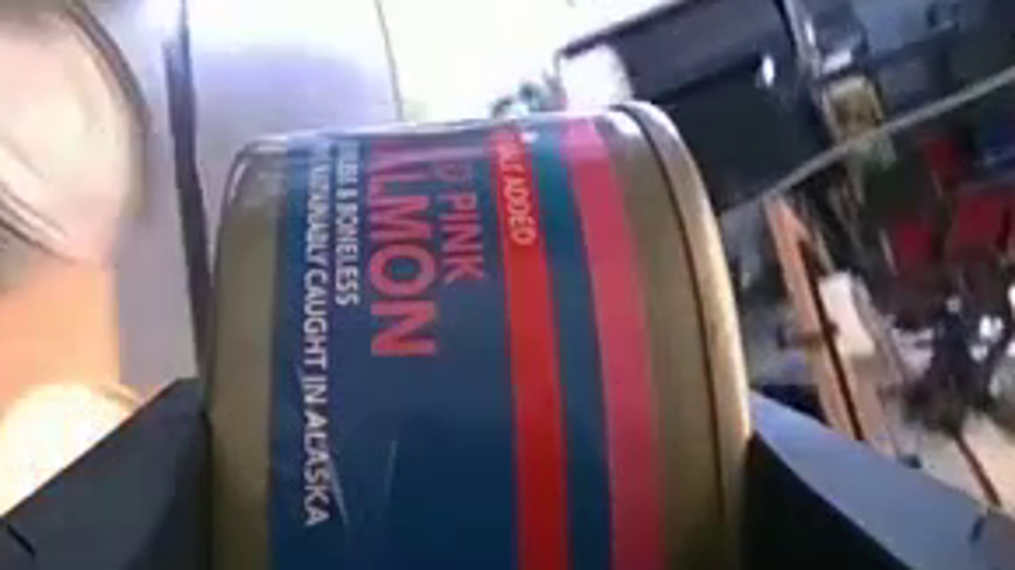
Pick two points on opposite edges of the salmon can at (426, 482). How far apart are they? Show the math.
Real span ≈ 4.1 cm
Edges: (215, 482), (743, 482)
Apparent span = 743 − 215 = 528 px
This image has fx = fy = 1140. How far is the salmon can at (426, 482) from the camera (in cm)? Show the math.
Depth = focal length × real span ÷ apparent span = 1140 × 4.1 ÷ 528 = 8.9 cm
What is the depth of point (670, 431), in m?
0.093
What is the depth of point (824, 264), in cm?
295.7
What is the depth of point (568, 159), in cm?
10.6
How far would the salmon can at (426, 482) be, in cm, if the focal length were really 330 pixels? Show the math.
Depth = focal length × real span ÷ apparent span = 330 × 4.1 ÷ 528 = 2.6 cm
